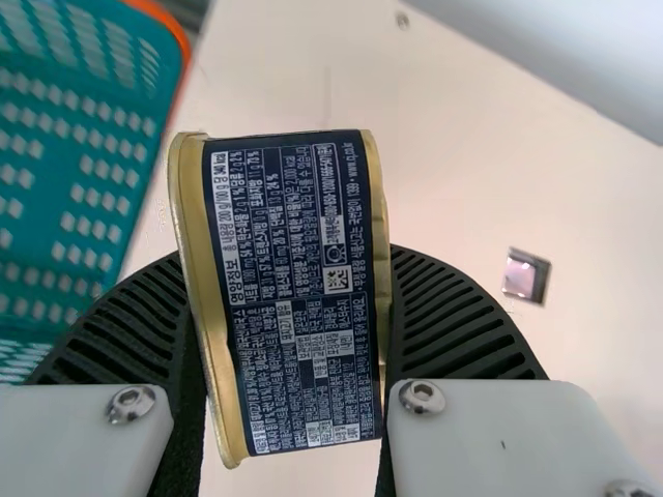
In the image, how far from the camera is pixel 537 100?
45.7 centimetres

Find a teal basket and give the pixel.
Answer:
(74, 185)

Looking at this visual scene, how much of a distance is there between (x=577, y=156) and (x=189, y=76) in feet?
1.430

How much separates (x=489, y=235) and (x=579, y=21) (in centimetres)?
25.3

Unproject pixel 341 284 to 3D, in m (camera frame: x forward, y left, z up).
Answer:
(0.097, -0.002, -0.010)

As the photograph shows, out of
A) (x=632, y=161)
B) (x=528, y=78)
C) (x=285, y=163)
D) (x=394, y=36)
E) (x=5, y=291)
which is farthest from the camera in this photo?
(x=632, y=161)

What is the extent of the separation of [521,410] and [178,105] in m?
0.354

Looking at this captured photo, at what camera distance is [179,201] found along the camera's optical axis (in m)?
0.090

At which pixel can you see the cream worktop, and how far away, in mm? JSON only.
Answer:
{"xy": [435, 165], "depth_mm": 408}

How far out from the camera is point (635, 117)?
0.552m

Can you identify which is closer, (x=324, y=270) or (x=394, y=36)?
(x=324, y=270)

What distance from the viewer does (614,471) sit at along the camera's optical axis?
0.184ft

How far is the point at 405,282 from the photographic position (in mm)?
108

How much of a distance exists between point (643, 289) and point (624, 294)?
1.41 inches

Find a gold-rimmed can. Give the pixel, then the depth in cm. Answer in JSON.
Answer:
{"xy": [299, 300], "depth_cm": 9.7}

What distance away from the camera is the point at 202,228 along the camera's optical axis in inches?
3.58

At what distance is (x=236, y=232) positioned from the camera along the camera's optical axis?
0.302 ft

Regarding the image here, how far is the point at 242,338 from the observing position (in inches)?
3.84

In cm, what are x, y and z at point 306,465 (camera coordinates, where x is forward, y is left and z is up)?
(35.2, 2.2, -19.6)

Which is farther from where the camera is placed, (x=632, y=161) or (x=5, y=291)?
(x=632, y=161)
